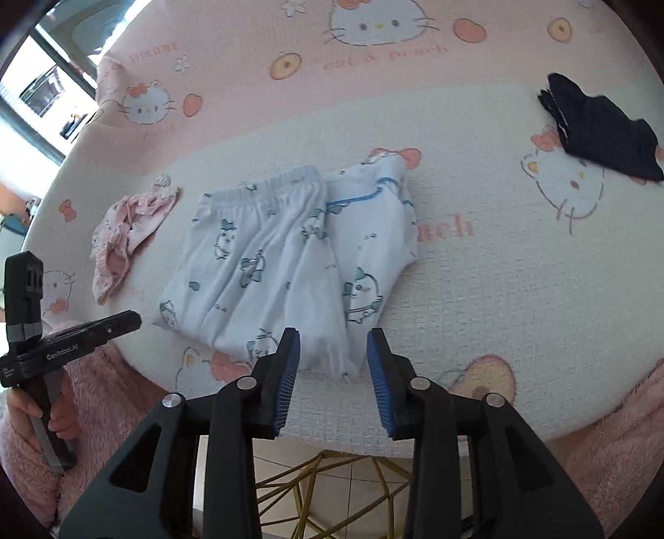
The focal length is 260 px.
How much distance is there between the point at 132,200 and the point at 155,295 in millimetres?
241

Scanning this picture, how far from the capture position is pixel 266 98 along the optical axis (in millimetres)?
388

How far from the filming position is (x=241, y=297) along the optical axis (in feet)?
0.659

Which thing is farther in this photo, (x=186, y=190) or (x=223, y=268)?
(x=186, y=190)

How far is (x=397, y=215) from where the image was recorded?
0.614ft

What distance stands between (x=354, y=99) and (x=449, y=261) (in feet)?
0.900

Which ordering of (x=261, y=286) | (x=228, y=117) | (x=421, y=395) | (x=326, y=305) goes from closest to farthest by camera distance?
(x=421, y=395)
(x=326, y=305)
(x=261, y=286)
(x=228, y=117)

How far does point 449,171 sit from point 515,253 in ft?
0.327

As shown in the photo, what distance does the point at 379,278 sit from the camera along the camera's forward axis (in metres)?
0.180

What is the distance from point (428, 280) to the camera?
18.5 centimetres

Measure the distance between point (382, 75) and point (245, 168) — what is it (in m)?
0.262

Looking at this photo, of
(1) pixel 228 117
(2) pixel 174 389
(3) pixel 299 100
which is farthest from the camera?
(1) pixel 228 117

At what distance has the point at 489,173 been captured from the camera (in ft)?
0.647

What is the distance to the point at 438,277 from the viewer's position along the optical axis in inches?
7.18

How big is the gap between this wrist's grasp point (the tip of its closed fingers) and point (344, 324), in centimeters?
4.0

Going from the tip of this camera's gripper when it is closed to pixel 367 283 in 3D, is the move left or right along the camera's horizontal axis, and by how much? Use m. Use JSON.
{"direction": "right", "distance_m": 0.025}

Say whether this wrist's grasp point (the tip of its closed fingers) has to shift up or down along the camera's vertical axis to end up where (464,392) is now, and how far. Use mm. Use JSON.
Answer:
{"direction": "down", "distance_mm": 49}

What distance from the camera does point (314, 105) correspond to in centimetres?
33.3

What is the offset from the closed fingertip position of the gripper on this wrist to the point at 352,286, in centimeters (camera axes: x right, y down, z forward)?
(1.5, -2.4, 5.7)

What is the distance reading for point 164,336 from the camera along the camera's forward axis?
10.19 inches

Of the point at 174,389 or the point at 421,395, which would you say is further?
the point at 174,389

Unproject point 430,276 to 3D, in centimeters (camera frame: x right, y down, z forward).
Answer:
(7.7, 0.5, 18.5)

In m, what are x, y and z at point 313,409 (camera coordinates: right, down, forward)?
(-0.012, 0.108, 0.176)

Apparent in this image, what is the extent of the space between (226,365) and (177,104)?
2.093ft

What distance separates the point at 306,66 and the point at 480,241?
0.428 metres

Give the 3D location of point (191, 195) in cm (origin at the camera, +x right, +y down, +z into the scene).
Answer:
(-21.9, -11.7, 35.1)

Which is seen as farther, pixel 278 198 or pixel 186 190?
pixel 186 190
